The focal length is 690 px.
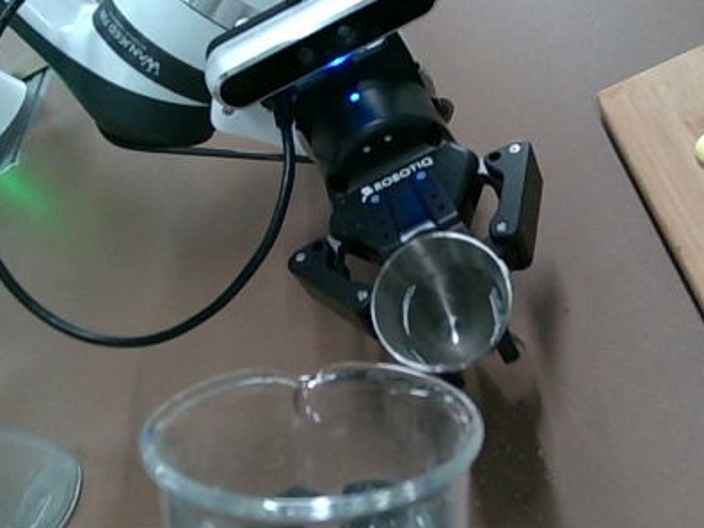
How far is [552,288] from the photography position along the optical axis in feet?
1.235

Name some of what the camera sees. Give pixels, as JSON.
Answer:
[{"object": "beaker", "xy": [308, 511]}]

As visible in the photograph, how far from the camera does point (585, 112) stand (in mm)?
430

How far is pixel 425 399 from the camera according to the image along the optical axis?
0.171 meters

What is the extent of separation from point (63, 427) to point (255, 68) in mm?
360

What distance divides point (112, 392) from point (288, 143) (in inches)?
10.99

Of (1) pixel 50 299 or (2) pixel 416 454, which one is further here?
(1) pixel 50 299

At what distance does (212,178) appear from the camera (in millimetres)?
599

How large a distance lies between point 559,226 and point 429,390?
236 mm

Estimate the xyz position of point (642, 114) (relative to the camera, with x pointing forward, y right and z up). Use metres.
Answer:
(0.384, 0.167, 0.086)

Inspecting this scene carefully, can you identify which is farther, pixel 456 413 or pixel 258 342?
pixel 258 342

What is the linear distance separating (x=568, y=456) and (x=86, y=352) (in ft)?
1.280

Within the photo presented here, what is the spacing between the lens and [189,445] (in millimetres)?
162

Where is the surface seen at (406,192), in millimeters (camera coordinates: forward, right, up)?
(291, 23, 30)

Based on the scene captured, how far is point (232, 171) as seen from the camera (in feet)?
1.935

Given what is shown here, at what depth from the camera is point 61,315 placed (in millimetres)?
601

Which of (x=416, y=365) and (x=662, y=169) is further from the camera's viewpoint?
(x=662, y=169)

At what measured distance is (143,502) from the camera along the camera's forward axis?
445 mm
